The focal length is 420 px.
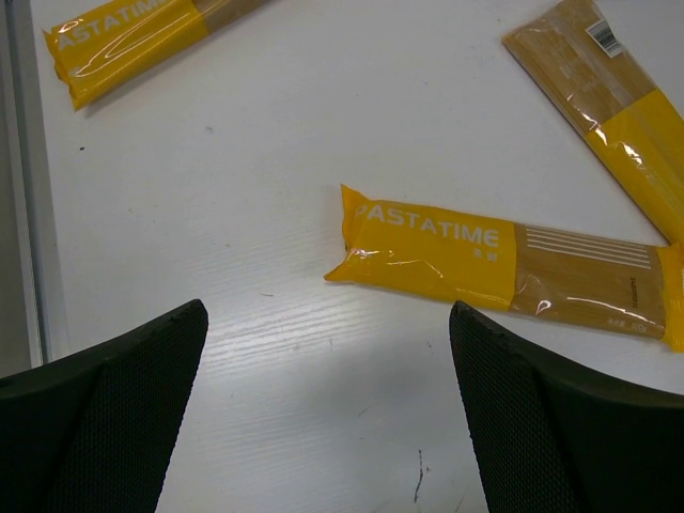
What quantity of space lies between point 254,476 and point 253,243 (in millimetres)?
193

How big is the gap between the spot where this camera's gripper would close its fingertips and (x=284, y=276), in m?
0.223

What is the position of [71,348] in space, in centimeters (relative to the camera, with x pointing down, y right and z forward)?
(7.5, -22.9, 35.2)

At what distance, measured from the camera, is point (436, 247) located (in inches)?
13.51

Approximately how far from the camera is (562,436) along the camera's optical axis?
0.233 ft

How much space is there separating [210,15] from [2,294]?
0.317 m

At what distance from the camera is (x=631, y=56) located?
393 millimetres

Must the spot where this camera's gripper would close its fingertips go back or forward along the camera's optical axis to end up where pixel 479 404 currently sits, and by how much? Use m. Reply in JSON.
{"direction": "back", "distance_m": 0.035}

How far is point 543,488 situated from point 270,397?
0.294 m

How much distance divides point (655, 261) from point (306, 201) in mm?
309

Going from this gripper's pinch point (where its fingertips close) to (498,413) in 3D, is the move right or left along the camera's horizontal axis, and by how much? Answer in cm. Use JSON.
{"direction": "right", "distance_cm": 4.4}

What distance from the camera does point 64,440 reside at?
2.89 inches

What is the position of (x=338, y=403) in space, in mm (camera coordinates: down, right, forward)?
(118, -3, 347)

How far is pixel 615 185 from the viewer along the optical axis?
390mm

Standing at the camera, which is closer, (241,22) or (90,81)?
(90,81)

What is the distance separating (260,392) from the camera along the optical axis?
34.8cm

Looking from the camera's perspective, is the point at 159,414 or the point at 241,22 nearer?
the point at 159,414

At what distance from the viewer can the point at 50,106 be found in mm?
396

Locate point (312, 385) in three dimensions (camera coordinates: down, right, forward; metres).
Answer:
(0.104, -0.025, 0.350)

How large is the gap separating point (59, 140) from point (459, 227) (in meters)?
0.375

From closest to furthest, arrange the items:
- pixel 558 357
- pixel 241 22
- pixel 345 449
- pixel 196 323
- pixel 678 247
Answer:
pixel 558 357
pixel 196 323
pixel 345 449
pixel 678 247
pixel 241 22

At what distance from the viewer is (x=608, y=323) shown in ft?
1.123

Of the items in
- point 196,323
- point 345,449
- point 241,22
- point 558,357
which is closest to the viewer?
point 558,357

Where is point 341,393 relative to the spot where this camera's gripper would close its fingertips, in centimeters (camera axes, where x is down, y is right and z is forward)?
(9.4, 0.6, 19.9)

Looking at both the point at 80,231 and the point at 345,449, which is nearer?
the point at 345,449

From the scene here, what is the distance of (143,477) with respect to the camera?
0.102 meters

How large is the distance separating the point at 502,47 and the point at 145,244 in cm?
39.3
